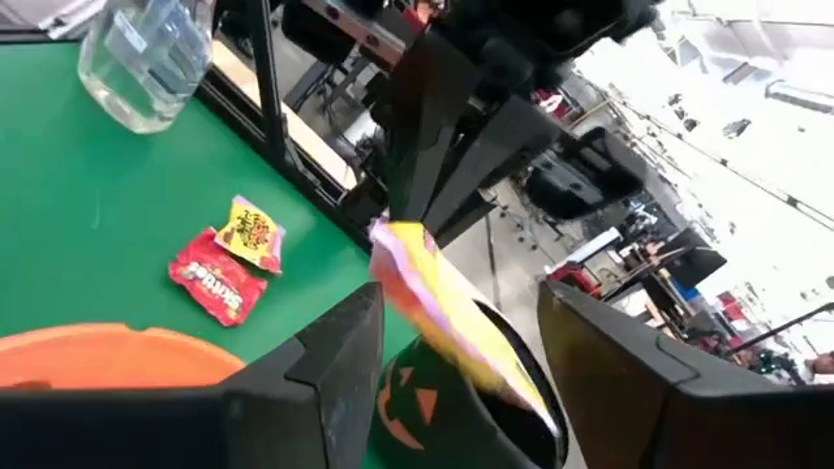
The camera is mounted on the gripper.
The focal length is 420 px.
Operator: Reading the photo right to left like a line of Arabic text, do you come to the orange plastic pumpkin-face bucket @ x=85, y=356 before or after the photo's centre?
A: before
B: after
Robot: B
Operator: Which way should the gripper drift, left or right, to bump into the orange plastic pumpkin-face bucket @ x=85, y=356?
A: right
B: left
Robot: B
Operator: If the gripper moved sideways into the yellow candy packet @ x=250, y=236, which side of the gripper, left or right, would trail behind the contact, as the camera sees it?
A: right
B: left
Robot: A
